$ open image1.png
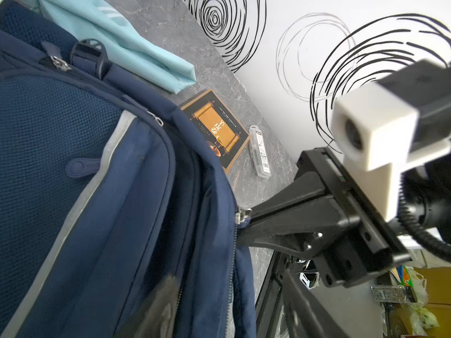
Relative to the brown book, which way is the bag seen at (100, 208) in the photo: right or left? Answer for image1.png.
left
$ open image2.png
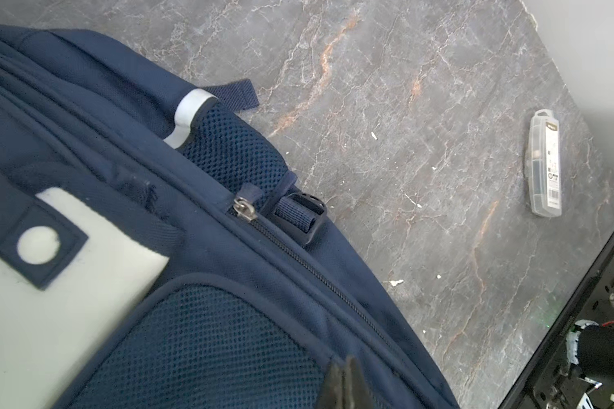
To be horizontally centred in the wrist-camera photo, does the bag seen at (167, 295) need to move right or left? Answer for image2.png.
right
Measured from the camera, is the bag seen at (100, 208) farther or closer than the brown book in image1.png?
closer
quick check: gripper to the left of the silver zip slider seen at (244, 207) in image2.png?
no
